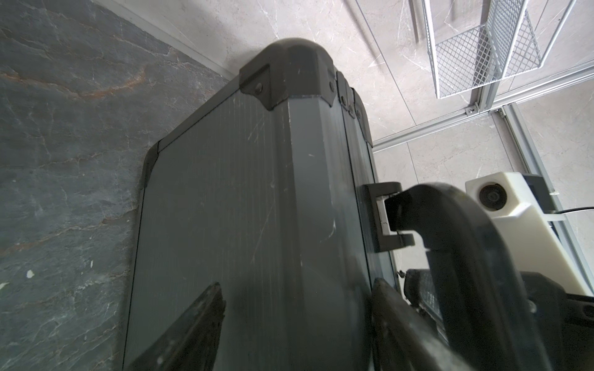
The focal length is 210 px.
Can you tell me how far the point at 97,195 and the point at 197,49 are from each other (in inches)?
10.04

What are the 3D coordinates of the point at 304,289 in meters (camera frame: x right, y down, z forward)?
(0.003, 0.038, 0.076)

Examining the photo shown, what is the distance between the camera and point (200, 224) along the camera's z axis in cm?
13.4

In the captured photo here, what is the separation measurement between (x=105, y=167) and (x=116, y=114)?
0.183ft

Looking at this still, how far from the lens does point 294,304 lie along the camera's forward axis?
7.7cm

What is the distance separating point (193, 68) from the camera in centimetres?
31.2

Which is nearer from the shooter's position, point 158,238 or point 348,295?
point 348,295

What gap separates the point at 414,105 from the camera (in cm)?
60.8

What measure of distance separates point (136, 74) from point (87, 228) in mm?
169

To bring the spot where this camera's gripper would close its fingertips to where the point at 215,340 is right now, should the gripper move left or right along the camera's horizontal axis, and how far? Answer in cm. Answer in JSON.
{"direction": "left", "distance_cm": 3.2}

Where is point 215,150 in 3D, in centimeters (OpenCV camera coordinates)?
(-5.3, -1.8, 13.9)

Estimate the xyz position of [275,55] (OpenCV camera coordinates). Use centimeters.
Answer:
(-1.1, -6.5, 11.6)

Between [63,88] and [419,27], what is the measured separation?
0.497 metres

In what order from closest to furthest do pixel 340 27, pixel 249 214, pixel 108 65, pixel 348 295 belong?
pixel 348 295 < pixel 249 214 < pixel 108 65 < pixel 340 27

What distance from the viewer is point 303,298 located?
0.075 meters

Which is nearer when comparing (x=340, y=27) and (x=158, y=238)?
(x=158, y=238)

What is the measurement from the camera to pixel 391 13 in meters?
0.335

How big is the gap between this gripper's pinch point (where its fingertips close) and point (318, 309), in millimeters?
24

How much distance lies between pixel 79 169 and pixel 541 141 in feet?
3.171

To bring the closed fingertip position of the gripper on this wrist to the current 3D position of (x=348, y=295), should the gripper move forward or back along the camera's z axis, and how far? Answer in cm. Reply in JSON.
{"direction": "back", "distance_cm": 1.9}

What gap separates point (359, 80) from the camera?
47.8 cm

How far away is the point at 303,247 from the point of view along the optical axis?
7.9 centimetres

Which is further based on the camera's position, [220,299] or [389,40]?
[389,40]

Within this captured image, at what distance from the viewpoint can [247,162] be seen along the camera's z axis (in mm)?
115

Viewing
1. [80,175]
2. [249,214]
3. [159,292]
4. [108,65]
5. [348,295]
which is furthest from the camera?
[108,65]

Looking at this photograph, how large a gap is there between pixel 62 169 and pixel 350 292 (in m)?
0.250

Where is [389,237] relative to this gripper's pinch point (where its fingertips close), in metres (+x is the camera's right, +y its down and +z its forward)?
(0.053, -0.020, 0.021)
